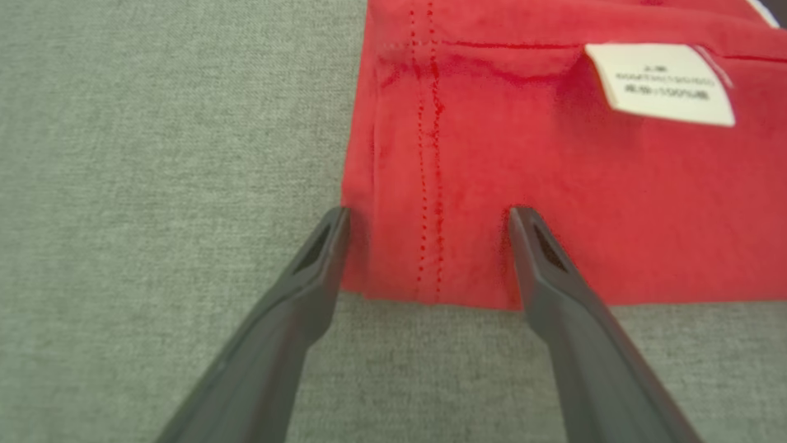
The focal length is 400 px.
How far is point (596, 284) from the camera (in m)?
0.099
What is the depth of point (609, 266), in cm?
10.0
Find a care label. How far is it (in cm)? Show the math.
Pixel: (662, 82)
Endpoints: (598, 73), (724, 87)
Apparent size = √((724 - 598)² + (87 - 73)²) = 127 px
Physical size ≈ 2.6 cm
Depth = focal length × physical size / apparent size = 400 × 2.6 / 127 = 8.2 cm
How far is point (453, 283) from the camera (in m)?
0.099
